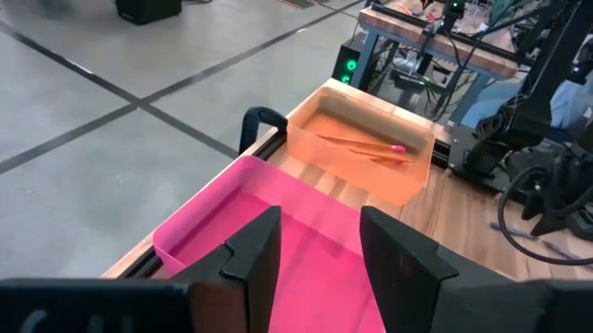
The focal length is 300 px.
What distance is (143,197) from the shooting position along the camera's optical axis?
5.076 feet

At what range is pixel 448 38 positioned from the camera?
1.450 meters

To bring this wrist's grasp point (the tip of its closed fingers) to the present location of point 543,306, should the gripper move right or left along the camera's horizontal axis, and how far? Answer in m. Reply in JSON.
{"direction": "right", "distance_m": 0.021}

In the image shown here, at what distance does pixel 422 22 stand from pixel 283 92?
1349 mm

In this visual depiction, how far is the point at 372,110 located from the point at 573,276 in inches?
17.97

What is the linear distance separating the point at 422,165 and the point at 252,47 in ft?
10.017

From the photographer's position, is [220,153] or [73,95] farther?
[73,95]

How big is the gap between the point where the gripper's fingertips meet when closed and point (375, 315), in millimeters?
321

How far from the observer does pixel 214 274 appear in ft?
0.198

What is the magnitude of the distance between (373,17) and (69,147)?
181.8 cm

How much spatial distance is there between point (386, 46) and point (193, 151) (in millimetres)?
1824

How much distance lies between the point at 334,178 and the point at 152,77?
2.388m

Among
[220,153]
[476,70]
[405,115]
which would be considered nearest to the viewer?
[405,115]

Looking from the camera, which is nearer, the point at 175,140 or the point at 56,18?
the point at 175,140

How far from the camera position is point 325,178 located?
53.9 cm

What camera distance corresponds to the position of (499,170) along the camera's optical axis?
62.0 cm

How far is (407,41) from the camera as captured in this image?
1480mm

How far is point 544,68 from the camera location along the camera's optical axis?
50.3 centimetres

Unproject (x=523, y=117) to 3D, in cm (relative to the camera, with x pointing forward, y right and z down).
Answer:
(52.1, 39.6, -9.0)

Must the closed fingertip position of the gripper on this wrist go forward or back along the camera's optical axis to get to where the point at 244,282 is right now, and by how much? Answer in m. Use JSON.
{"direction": "back", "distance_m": 0.052}

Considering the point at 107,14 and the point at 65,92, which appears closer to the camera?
the point at 65,92

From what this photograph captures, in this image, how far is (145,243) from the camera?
1.214 ft

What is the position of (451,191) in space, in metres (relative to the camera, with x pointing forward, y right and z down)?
(0.584, 0.300, 0.044)

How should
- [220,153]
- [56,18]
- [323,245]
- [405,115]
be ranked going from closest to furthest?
[323,245], [405,115], [220,153], [56,18]

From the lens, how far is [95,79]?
2244 mm

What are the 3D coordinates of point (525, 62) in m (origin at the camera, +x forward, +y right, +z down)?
(1.388, 1.064, -0.501)

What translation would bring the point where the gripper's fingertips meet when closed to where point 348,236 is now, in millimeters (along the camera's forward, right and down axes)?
(322, 62, 78)
